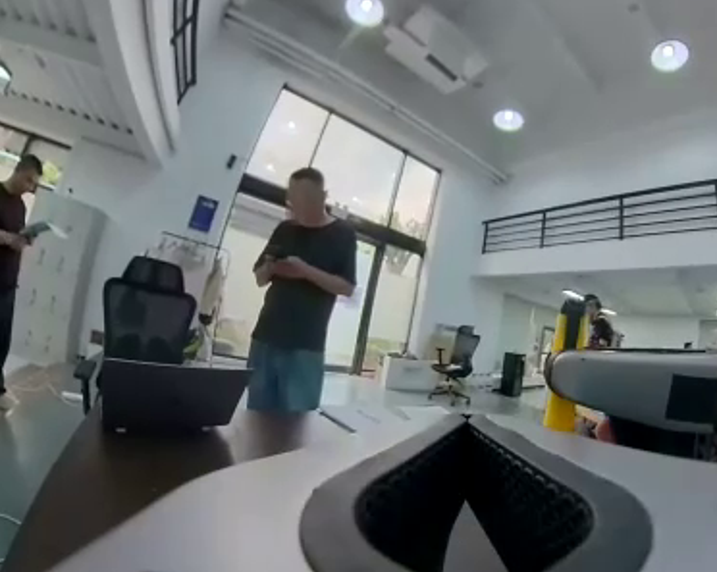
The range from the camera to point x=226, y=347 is 4.30 meters.
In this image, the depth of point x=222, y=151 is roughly 3.90 meters.
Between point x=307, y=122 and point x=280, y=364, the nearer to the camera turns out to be point x=280, y=364.
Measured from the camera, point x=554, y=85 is 3.62 meters away.
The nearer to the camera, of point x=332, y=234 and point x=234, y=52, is point x=332, y=234.
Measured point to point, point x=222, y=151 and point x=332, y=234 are 3.40 meters apart.
